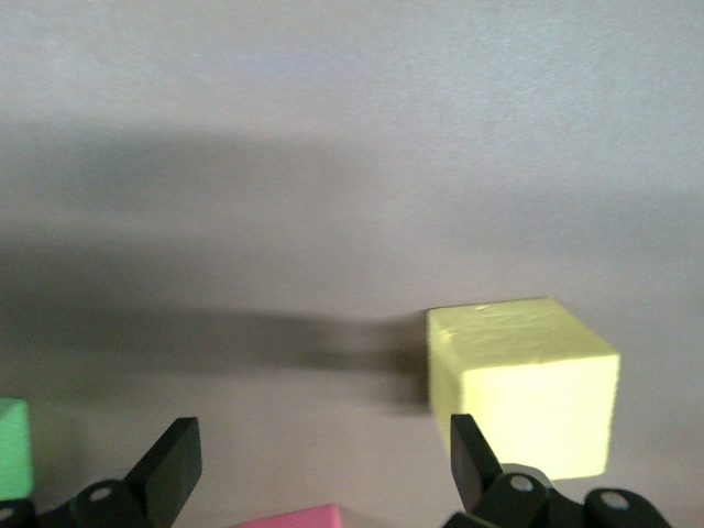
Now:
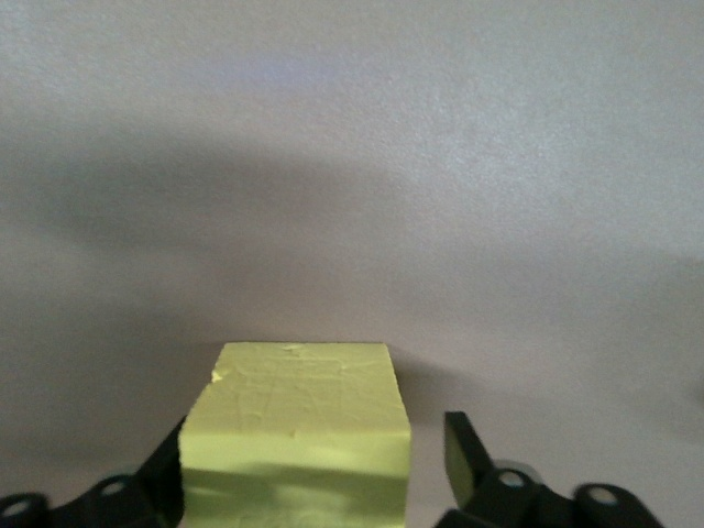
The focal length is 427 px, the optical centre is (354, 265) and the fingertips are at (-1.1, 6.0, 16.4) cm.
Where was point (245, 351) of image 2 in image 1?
[450, 314]
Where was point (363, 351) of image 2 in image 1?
[537, 305]
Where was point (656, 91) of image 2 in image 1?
out of view
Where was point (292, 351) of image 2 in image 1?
[483, 310]
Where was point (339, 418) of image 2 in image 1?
[562, 350]
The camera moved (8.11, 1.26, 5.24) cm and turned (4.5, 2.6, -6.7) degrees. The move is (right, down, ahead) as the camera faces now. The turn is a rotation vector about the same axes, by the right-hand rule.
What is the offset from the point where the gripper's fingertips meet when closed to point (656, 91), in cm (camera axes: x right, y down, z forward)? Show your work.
In image 1: out of view, so can't triangulate
Estimated depth ≈ 14.9 cm
Right of the camera ≈ 10.7 cm
Down from the camera ≈ -6.2 cm
Offset = (right, down, depth) − fingertips = (10.7, -6.2, 14.9) − (-1.1, 6.0, 16.4) = (11.8, -12.2, -1.5) cm
Between the fingers? no
